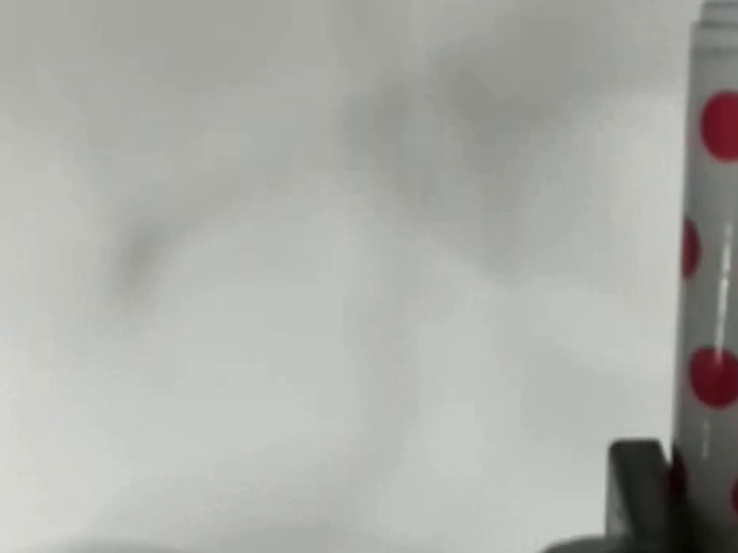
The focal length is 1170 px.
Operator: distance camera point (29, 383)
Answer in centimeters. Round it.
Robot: about 38 centimeters
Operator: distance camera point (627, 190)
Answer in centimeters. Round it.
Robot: about 34 centimeters
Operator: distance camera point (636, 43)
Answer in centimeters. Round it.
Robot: about 33 centimeters
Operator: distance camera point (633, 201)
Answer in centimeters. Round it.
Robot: about 34 centimeters
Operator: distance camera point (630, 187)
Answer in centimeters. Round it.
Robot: about 34 centimeters
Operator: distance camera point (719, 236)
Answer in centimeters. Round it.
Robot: about 13 centimeters
